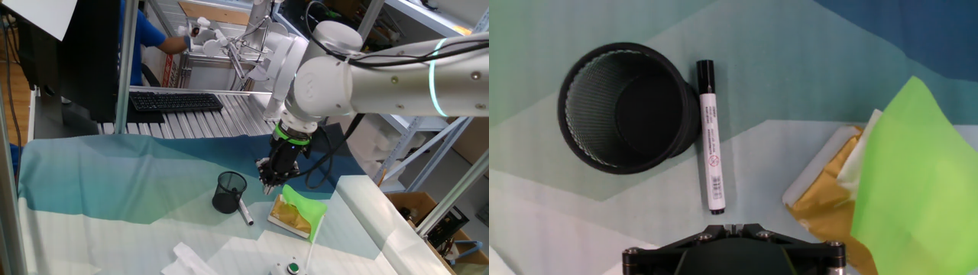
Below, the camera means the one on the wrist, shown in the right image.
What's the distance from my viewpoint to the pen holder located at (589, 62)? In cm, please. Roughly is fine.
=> About 24 cm.
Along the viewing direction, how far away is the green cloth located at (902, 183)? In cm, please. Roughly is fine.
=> 26 cm from the camera.
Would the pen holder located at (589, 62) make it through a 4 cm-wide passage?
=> No
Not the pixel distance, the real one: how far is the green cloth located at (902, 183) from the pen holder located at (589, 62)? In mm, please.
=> 243 mm or so.
